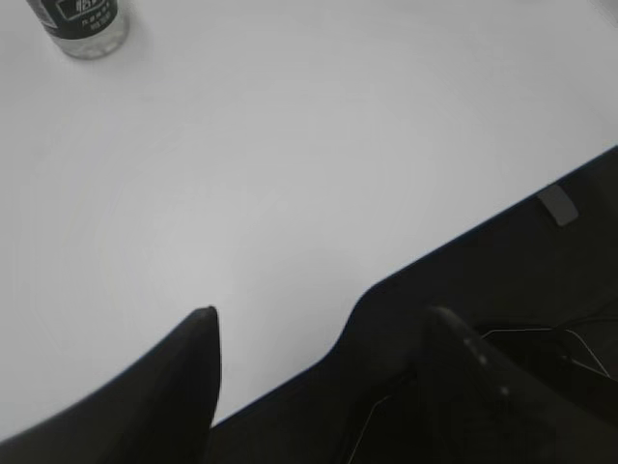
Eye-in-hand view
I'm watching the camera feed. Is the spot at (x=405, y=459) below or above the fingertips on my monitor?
Below.
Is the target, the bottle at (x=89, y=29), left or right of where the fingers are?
Left.
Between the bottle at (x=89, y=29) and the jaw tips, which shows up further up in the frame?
The bottle at (x=89, y=29).
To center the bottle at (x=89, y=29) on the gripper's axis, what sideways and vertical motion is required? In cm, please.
Left by 16.8 cm, up by 7.7 cm.
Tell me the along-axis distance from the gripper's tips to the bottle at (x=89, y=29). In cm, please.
28.3 cm.
